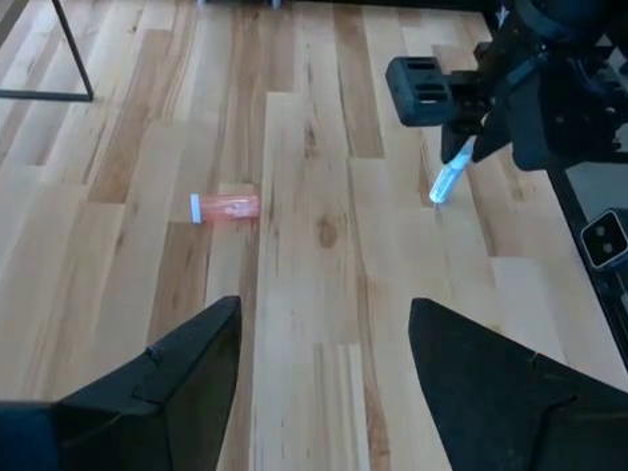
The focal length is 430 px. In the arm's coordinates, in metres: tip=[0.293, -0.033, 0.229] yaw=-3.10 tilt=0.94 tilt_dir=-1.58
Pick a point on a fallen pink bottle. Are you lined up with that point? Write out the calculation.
Fallen pink bottle: at (226, 207)
Spot straight below the gripper: (290, 456)
Error right in the image ≈ -0.064 m
Error up in the image ≈ 0.219 m
Image right, in the arm's axes = (cos(yaw), sin(yaw)) = (cos(-3.10), sin(-3.10)) = (-0.999, -0.042)
Image up, in the arm's axes = (-sin(yaw), cos(yaw)) = (0.042, -0.999)
Move = error right · image right + error up · image up = -0.064 · (-0.999, -0.042) + 0.219 · (0.042, -0.999) = (0.073, -0.216) m
Goal = tip + move = (0.293, -0.033) + (0.073, -0.216) = (0.366, -0.249) m
Length of the move = √(0.073² + (-0.216)²) = 0.228 m
Lined up (within 0.02 m)? 0.228 ≥ 0.02, so no
